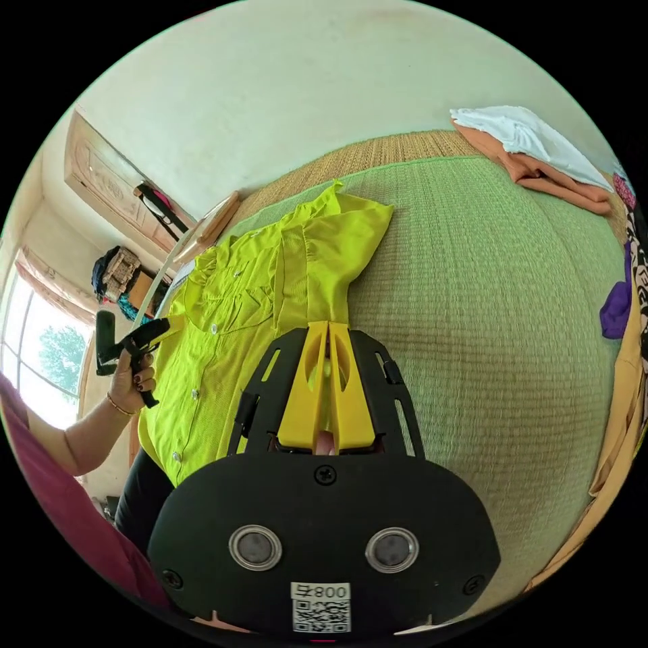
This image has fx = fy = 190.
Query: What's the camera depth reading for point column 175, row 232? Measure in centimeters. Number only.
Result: 87.4
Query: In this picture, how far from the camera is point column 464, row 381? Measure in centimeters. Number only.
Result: 12.3
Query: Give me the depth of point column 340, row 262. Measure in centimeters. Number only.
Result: 21.2
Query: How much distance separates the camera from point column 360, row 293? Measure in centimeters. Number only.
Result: 20.5
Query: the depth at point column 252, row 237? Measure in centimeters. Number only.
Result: 41.1
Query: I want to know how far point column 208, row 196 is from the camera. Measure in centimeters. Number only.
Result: 70.8
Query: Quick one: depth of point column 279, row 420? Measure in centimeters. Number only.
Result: 6.5
